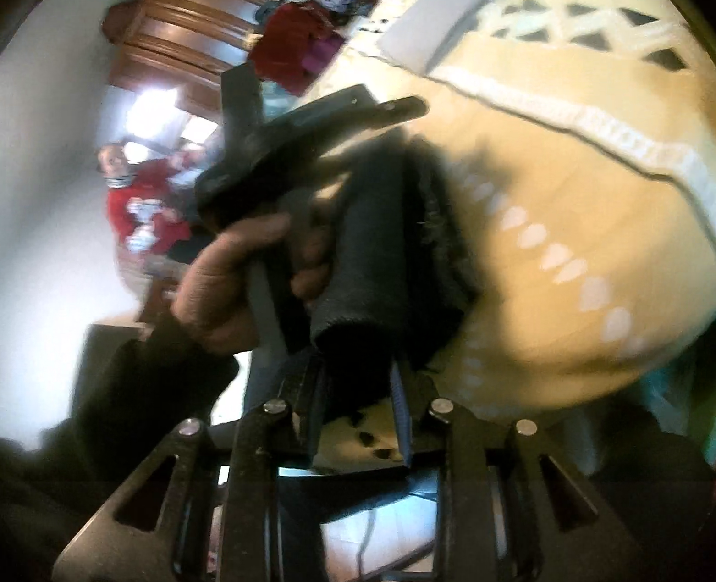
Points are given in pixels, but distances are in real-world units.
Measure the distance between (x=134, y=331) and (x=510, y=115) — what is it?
7.693ft

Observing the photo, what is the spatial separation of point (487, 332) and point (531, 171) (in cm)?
11.3

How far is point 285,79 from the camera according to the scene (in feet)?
4.329

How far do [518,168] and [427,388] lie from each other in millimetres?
166

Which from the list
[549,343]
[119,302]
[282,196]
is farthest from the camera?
[119,302]

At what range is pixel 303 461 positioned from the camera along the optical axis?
0.066m

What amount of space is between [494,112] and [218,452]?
290 millimetres

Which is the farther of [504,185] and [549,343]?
[504,185]

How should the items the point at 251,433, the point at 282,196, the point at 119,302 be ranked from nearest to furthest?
the point at 251,433, the point at 282,196, the point at 119,302

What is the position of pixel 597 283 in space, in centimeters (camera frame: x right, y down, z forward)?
(11.9, -0.4, 10.3)

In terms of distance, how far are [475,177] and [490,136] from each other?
0.044m

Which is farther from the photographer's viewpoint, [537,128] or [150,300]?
[150,300]

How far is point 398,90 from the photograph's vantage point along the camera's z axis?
1.189ft

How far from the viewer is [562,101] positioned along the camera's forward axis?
0.438 feet

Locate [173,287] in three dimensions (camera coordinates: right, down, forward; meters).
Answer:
(-1.547, -0.030, 2.026)

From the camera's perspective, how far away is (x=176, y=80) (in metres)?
1.470

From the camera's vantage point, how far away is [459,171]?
21.0cm

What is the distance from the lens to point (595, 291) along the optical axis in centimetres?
10.4

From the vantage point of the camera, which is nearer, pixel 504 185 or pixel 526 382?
pixel 526 382

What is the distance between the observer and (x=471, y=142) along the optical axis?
0.208 m

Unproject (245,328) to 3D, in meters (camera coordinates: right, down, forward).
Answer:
(-0.074, 0.025, 0.174)

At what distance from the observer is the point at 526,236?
14.7cm
